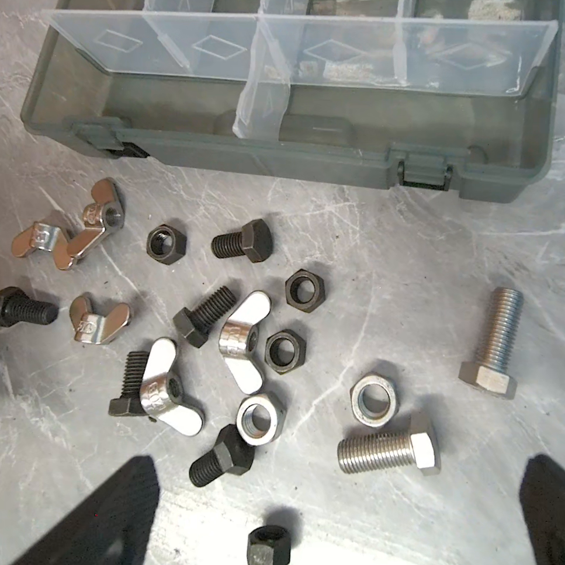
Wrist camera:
<question>Taking image rows numbered from the bottom, is the row of the black hex nut at (166, 246) minus the row of the long silver screw at (485, 373) positive or negative?
A. positive B. negative</question>
<answer>A. positive</answer>
<question>If the black hex nut at (166, 246) is handed over to where the large black screw at (14, 307) sits, which way does it travel in the image, left or right?
A. left B. right</question>
<answer>A. left</answer>
<question>Would an arrow drawn from the gripper pointing away from the black hex nut at (166, 246) aim to the right or left?
A. right B. left</question>
<answer>A. right</answer>
<question>From the camera's view, would pushing the large black screw at (14, 307) on its right side make it slide toward the long silver screw at (485, 373)?
A. no B. yes</question>
<answer>A. no</answer>
